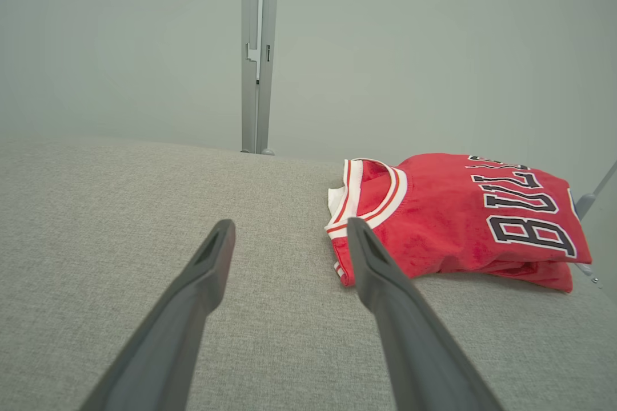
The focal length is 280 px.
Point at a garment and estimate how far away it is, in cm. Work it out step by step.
Location: (464, 213)
Edges: (331, 217), (580, 225)
Span in the image = sqrt((580 - 331)^2 + (225 - 217)^2) = 249 px
Physical span ≈ 21.2 cm
Depth = focal length * physical span / span in the image = 280 * 21.2 / 249 = 23.8 cm
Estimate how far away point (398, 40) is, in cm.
63.5
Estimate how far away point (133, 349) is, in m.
0.060
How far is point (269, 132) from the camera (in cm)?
78.2
